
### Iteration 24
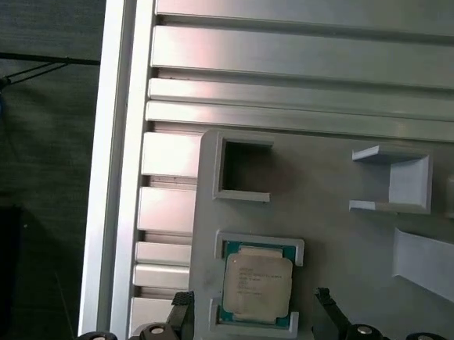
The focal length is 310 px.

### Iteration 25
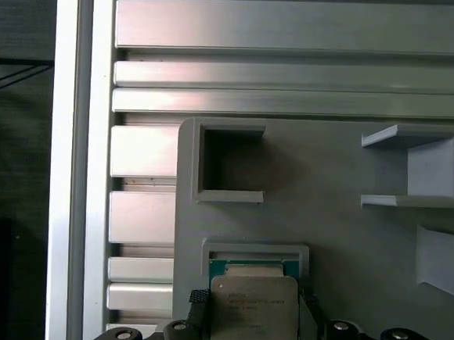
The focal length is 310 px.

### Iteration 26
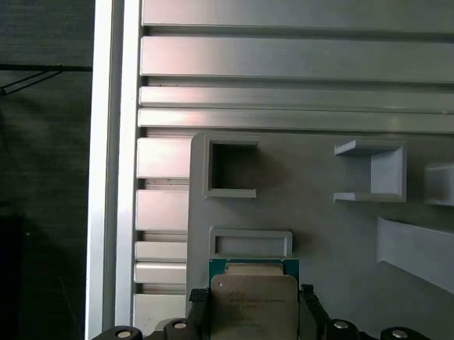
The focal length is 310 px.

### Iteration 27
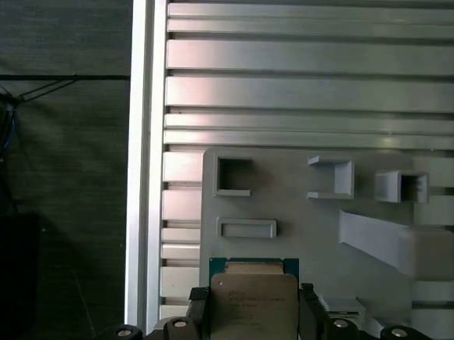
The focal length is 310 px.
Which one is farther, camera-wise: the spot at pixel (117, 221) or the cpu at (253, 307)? spot at pixel (117, 221)
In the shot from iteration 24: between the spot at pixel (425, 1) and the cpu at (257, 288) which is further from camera spot at pixel (425, 1)
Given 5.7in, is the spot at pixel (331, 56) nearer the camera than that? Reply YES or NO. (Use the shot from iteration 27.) NO
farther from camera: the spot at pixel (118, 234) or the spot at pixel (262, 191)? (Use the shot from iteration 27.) spot at pixel (118, 234)
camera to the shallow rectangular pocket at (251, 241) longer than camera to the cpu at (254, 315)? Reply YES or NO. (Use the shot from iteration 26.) YES
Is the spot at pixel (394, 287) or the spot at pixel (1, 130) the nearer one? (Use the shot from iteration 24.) spot at pixel (394, 287)
